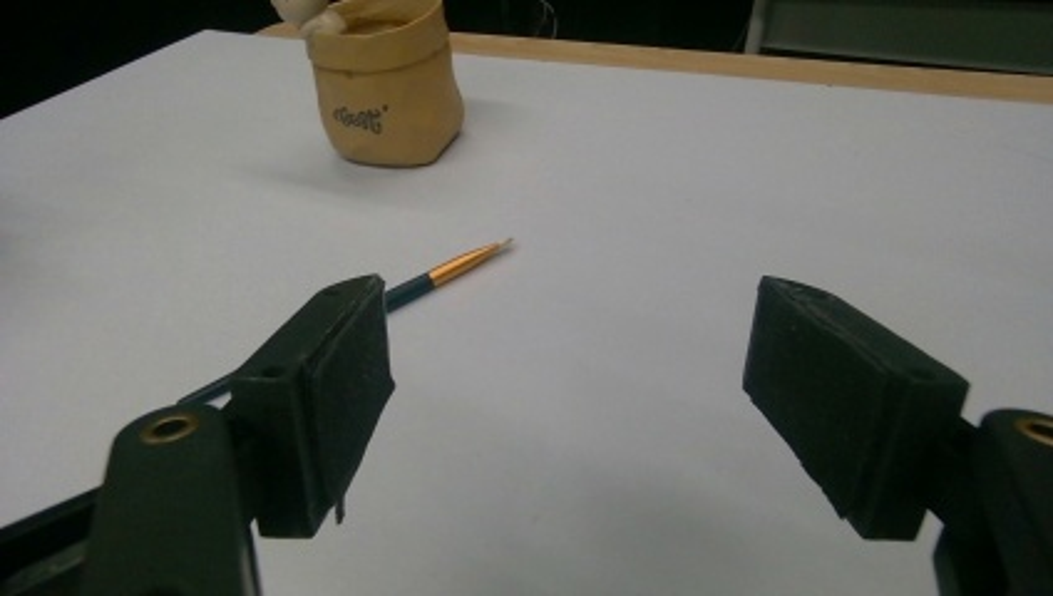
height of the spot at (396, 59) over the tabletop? It's 6.2 cm up.
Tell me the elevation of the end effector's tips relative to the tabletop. The drop is 7.5 cm.
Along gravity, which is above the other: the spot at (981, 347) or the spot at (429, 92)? It's the spot at (429, 92).
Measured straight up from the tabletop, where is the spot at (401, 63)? It's 5.9 cm up.
